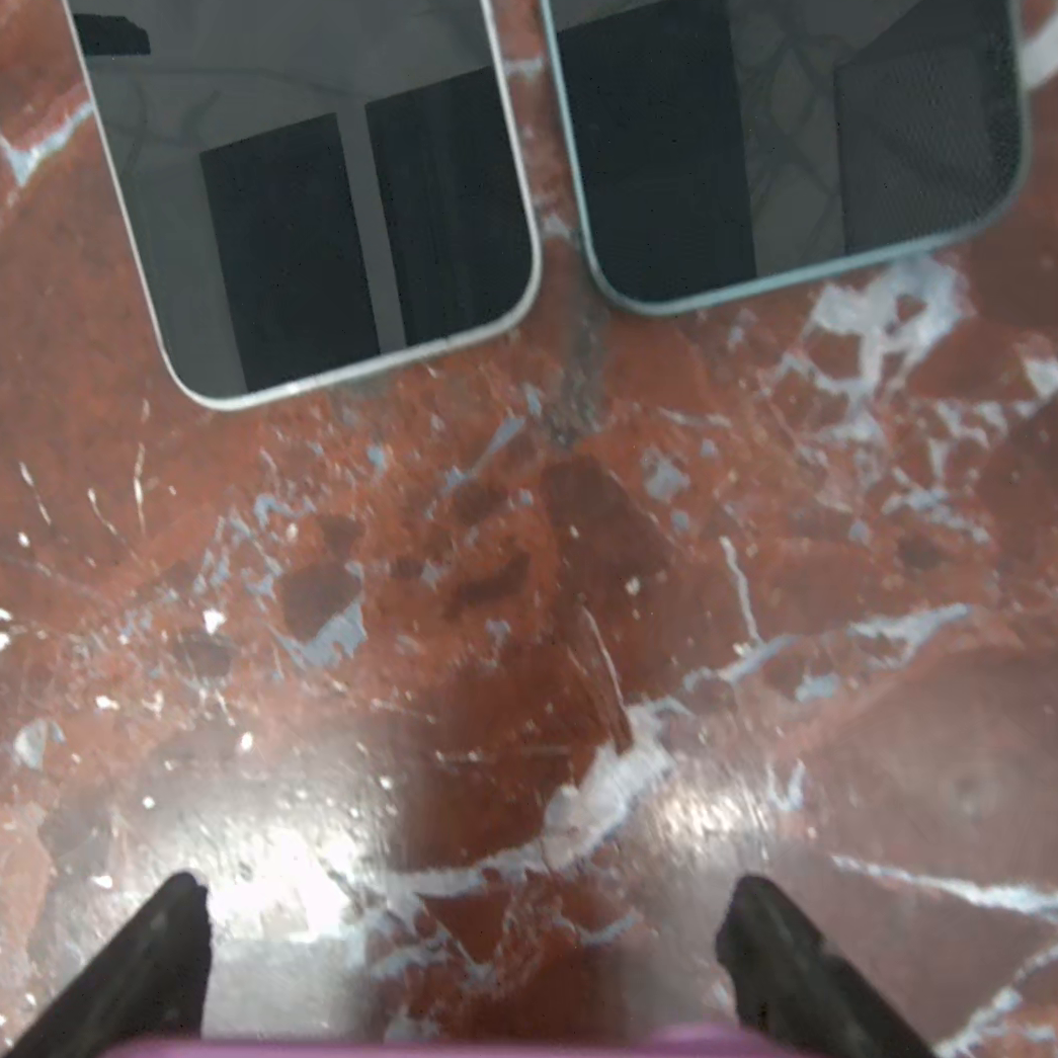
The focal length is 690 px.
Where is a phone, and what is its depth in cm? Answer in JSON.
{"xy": [285, 32], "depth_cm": 11.7}
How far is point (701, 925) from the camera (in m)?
0.14
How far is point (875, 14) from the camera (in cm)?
11.0
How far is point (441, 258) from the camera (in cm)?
11.9
